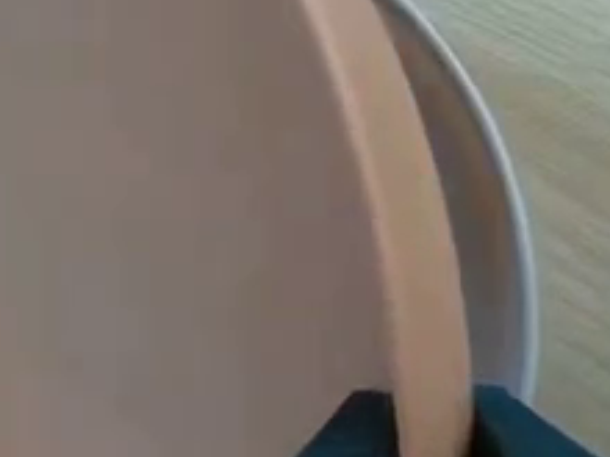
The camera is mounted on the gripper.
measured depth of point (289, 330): 12.6 centimeters.
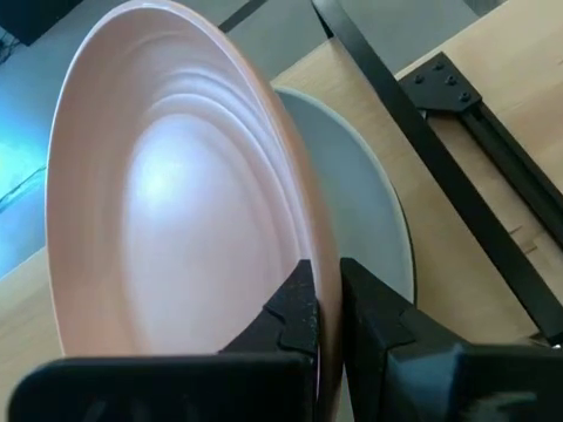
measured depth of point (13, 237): 203.9 centimeters.
